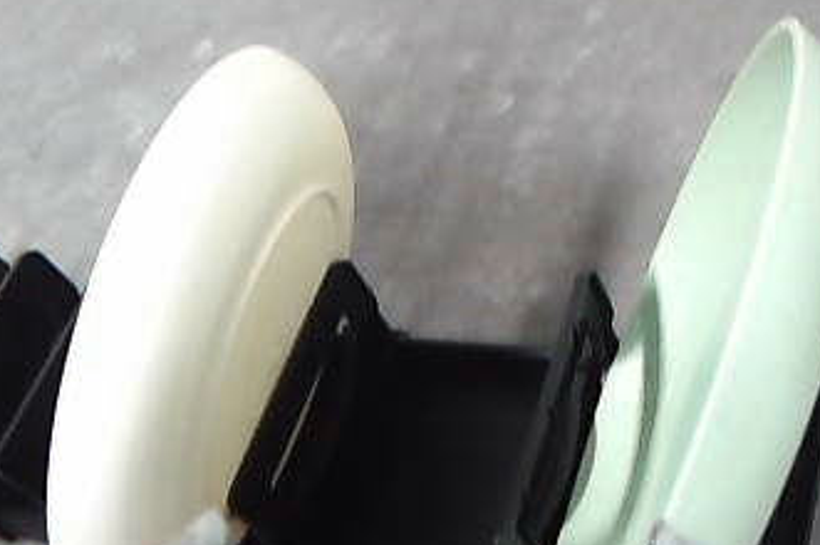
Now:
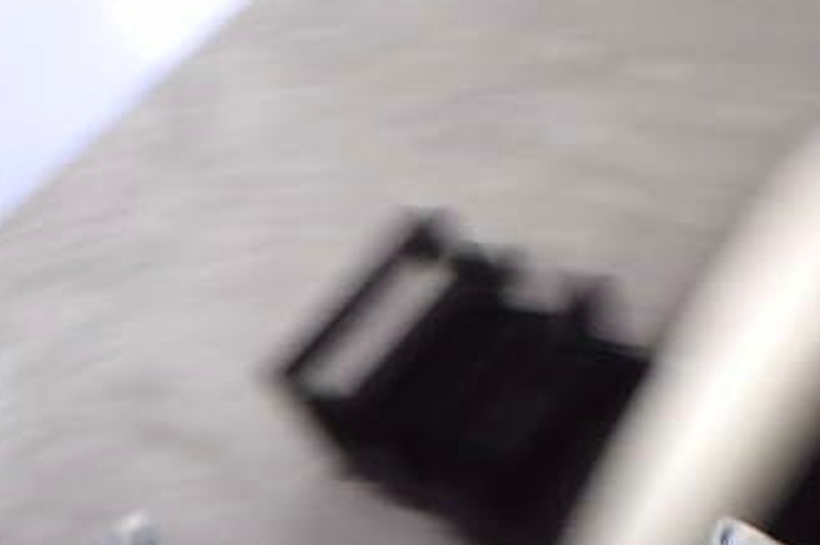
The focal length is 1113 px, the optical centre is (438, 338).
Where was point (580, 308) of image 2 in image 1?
hidden
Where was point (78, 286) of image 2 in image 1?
out of view
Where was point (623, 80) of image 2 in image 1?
[168, 67]
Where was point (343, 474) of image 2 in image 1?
out of view
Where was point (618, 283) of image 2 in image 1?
hidden
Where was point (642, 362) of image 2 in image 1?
hidden
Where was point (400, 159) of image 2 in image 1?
out of view
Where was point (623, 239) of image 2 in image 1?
hidden
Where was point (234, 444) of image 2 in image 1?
out of view
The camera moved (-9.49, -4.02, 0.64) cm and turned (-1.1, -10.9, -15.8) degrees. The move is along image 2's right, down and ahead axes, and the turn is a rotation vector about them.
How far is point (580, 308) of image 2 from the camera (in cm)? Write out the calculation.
Same point in image 1: hidden, so can't triangulate
Depth ≈ 50.3 cm
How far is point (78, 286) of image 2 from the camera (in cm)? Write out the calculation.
Same point in image 1: out of view, so can't triangulate
Depth ≈ 75.2 cm
